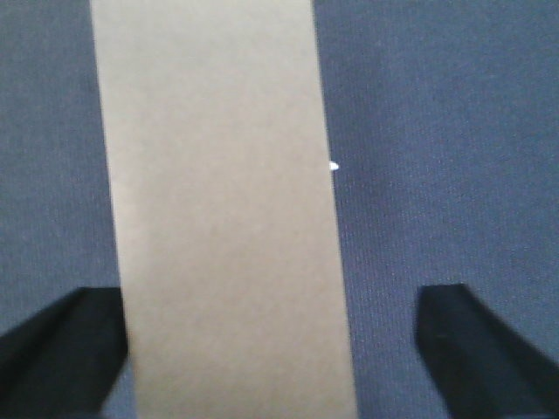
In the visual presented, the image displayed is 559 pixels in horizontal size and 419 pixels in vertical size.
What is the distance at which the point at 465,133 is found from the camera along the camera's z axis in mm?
249

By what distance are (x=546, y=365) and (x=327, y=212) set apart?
0.047 m

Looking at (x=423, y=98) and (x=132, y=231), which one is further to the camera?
(x=423, y=98)

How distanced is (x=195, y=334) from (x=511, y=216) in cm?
22.1

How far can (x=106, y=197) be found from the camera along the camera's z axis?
0.806 feet

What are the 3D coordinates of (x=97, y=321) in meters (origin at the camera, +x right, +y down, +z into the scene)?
(-0.035, 0.027, 0.087)

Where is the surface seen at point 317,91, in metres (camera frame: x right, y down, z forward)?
(0.010, -0.021, 0.093)

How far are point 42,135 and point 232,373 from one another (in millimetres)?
210

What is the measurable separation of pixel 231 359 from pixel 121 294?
0.027 m

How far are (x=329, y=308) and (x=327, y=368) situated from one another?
0.013 m

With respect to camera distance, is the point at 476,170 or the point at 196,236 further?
the point at 476,170

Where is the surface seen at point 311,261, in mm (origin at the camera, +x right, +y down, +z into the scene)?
(8, 15, 92)

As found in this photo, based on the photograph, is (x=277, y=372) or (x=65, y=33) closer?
(x=277, y=372)

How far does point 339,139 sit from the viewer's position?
249 millimetres

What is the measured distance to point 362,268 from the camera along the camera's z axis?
24.8 centimetres

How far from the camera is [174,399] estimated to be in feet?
0.296

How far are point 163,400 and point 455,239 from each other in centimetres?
20.4

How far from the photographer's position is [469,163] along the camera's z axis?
0.249m

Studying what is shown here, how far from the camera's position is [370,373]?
24.3 cm

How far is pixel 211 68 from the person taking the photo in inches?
3.60

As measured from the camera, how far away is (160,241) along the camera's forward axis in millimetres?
91
